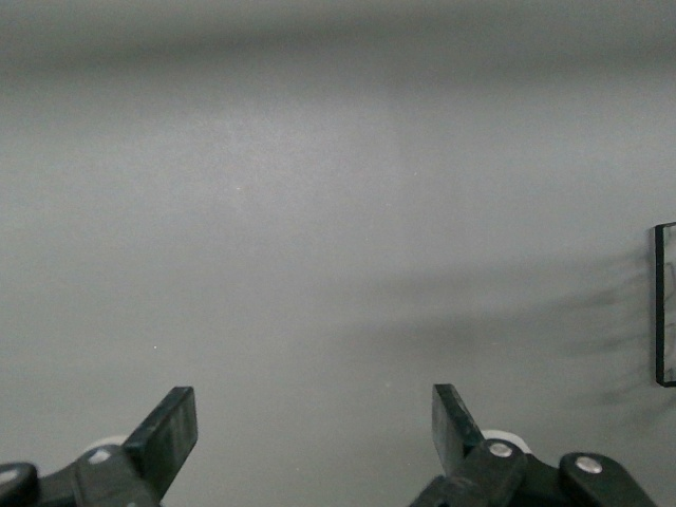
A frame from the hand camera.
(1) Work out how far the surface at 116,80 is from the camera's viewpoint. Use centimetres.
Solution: Its depth is about 52.1 centimetres.
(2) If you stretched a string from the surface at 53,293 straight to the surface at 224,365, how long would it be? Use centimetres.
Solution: About 25.6 centimetres, straight-line.
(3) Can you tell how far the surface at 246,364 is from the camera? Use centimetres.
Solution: Approximately 57.1 centimetres.
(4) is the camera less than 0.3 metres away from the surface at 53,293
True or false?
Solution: false
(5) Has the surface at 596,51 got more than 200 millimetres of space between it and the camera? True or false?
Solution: true
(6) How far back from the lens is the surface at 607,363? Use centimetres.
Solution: 56.5 centimetres from the camera.
